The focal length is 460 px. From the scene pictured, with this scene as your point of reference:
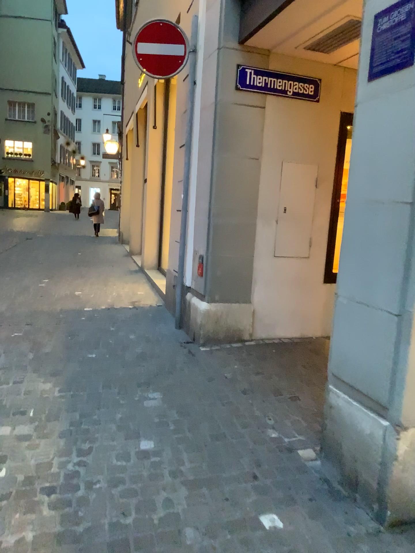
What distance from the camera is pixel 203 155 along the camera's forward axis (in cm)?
418

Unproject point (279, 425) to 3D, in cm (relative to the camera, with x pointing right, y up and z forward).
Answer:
(43, -92, 273)

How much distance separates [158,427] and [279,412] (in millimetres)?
777

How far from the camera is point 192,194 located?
455 cm

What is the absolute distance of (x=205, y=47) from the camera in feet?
13.2

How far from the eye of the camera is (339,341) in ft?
7.23

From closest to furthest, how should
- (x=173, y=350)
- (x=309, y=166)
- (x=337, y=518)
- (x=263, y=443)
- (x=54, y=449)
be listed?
(x=337, y=518) < (x=54, y=449) < (x=263, y=443) < (x=173, y=350) < (x=309, y=166)

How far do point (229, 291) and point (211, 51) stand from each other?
2119mm

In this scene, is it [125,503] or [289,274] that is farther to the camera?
[289,274]

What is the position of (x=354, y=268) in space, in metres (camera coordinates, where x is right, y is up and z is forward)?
(0.68, 0.01, 2.10)

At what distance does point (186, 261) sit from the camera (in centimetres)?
477

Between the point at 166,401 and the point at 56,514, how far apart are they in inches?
46.7

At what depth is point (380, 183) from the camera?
1.91m

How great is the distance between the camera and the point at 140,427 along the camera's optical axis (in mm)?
2646

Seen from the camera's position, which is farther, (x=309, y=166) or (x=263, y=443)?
(x=309, y=166)

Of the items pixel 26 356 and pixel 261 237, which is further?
pixel 261 237

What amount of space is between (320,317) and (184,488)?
287 cm

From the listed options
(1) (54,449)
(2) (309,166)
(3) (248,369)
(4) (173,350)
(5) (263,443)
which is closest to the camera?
(1) (54,449)

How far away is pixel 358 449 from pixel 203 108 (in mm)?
3123

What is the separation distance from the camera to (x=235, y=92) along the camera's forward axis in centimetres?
405

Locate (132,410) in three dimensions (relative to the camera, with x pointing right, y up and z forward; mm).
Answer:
(-467, -875, 2865)

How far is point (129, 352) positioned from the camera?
398cm

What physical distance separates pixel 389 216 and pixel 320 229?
2.67 metres
